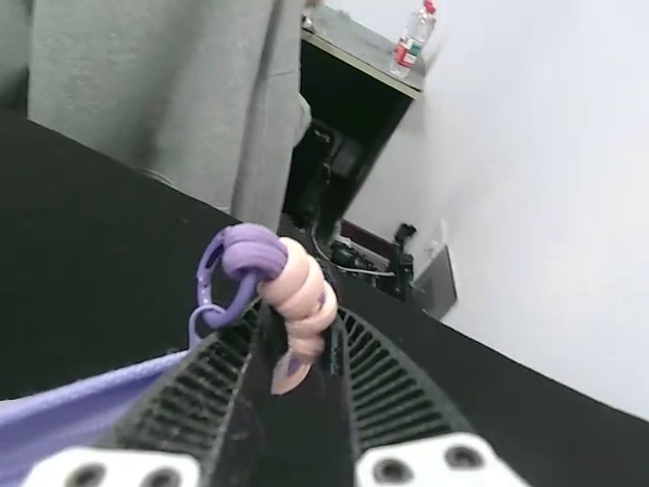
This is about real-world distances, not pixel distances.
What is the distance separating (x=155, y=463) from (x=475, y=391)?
11.19 inches

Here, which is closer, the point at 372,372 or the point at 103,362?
the point at 372,372

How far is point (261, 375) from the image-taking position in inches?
4.37

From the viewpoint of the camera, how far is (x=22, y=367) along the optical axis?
229 mm

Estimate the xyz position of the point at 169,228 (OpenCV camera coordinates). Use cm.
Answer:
(-10.0, -0.5, 30.9)

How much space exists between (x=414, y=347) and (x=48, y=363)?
22.1 centimetres

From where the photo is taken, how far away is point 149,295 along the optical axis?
0.28 metres

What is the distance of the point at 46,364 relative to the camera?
9.20 inches

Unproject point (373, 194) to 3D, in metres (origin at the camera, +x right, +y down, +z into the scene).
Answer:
(0.176, -0.133, 1.486)

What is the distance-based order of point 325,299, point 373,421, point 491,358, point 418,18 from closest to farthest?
1. point 373,421
2. point 325,299
3. point 491,358
4. point 418,18

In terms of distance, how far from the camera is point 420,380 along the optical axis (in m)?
0.10

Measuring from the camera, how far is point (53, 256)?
269mm

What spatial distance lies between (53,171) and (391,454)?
0.30m

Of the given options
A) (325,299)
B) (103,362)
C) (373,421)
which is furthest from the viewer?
(103,362)

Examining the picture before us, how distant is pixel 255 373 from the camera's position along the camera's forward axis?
0.354 feet

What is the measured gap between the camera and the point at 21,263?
260mm

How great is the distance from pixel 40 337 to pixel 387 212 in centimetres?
127.8

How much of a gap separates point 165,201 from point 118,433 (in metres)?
0.25

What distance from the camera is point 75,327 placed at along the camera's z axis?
0.25 metres

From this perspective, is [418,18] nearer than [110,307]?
No

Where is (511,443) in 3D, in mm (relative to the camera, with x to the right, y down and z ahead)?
(125, 135, 301)
